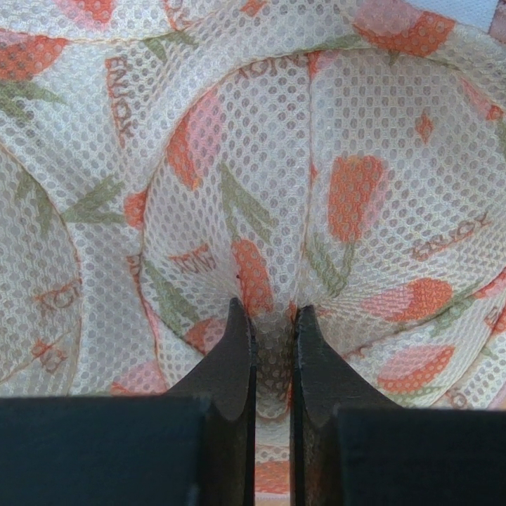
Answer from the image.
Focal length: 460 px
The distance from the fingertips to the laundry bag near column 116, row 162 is 68 mm.
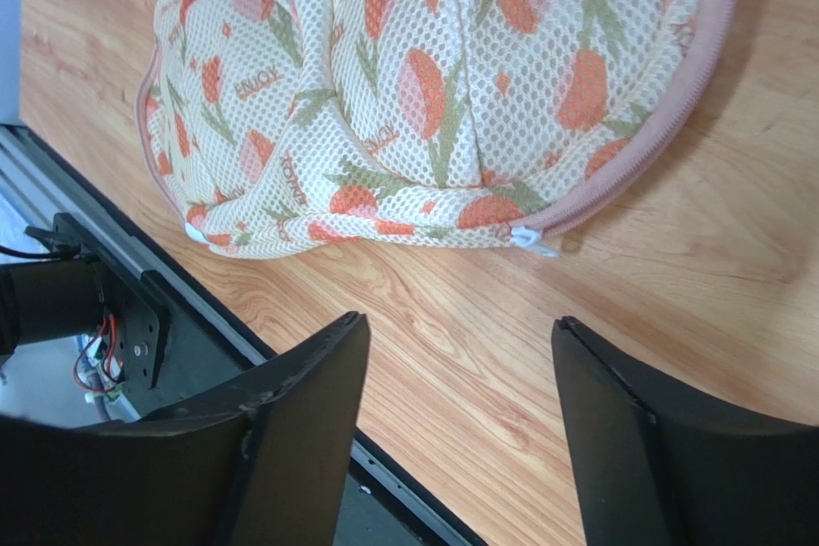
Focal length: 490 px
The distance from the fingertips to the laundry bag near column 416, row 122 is 81 mm.
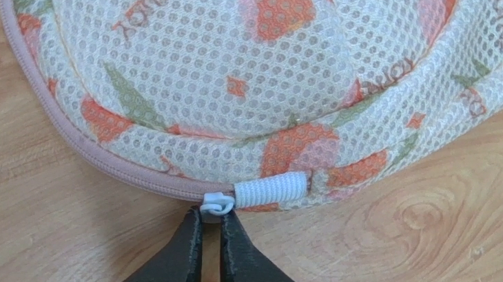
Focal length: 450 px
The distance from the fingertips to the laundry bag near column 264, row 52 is 57 mm.
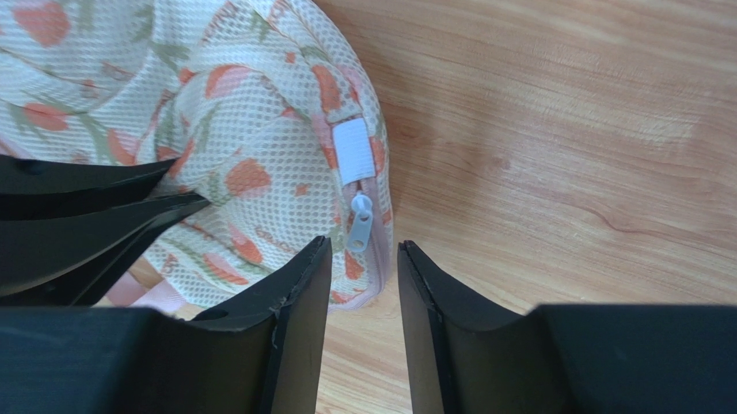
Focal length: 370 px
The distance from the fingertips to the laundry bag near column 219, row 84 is 100 mm.
